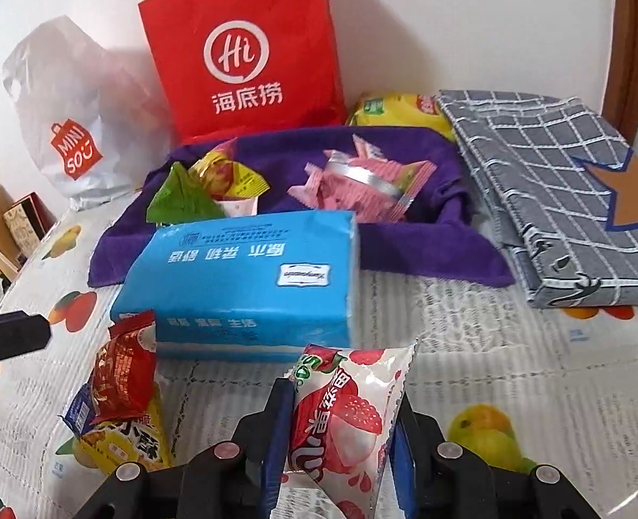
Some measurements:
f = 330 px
From the viewpoint, point column 389, row 297 is farther than point column 344, row 423 by approximately 13.2 cm.
The red-and-white strawberry snack packet at column 348, row 422 lies at roughly 9.4 cm from the camera.
The straight-line distance between the yellow bag at column 396, row 107 and the blue tissue pack at column 251, row 282 is 33.3 cm.
The image puts the folded grey checked cloth at column 579, row 196 at a depth of 25.3 cm.
The camera depth at the yellow bag at column 396, row 107 is 39.2 cm.
The Euclidean distance from the red-and-white strawberry snack packet at column 348, row 422 to the folded grey checked cloth at column 579, row 196 measures 32.0 cm.
Measured from the camera, the closer of point column 591, row 188 and the blue tissue pack at column 251, row 282 is the blue tissue pack at column 251, row 282.
From the viewpoint of this photo, point column 483, row 154 is 26.1 cm away.
